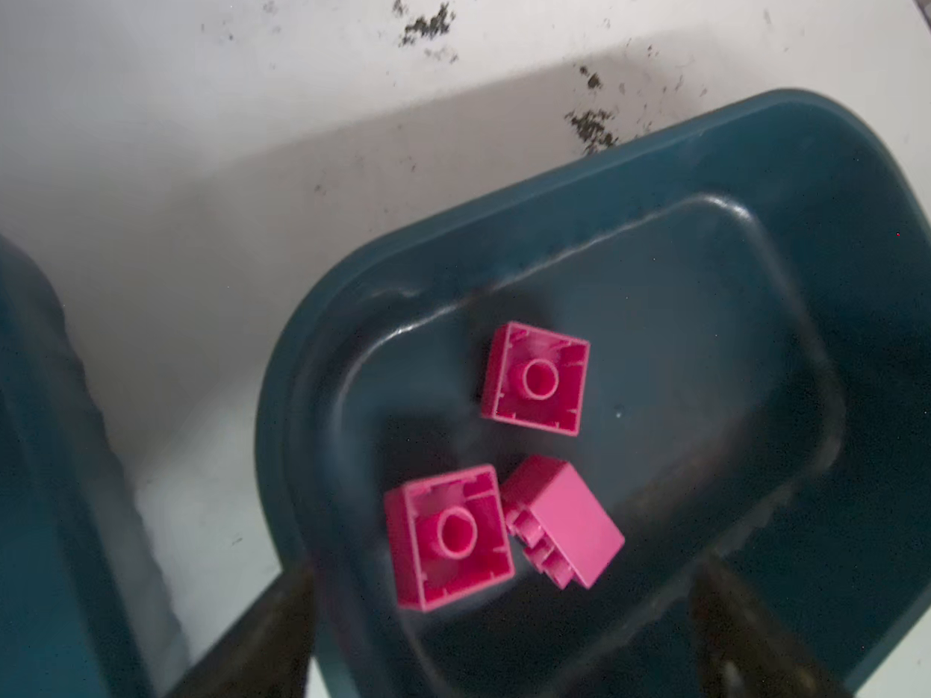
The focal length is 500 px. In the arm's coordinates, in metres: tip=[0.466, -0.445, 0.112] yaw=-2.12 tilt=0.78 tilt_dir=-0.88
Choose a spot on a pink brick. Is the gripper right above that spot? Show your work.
Pink brick: pixel (567, 533)
Going straight down, the gripper lands at: (436, 533)
Error right in the picture ~ 0.042 m
Error up in the picture ~ -0.002 m
Picture right, in the arm's axes = (cos(yaw), sin(yaw)) = (cos(-2.12), sin(-2.12)) = (-0.522, -0.853)
Picture up, in the arm's axes = (-sin(yaw), cos(yaw)) = (0.853, -0.522)
Move = error right * picture right + error up * picture up = 0.042 * (-0.522, -0.853) + (-0.002) * (0.853, -0.522) = (-0.024, -0.035) m
Target = tip + move = (0.466, -0.445) + (-0.024, -0.035) = (0.442, -0.480) m
Length of the move = sqrt((-0.024)**2 + (-0.035)**2) = 0.042 m
Lined up (within 0.02 m)? 0.042 >= 0.02, so no
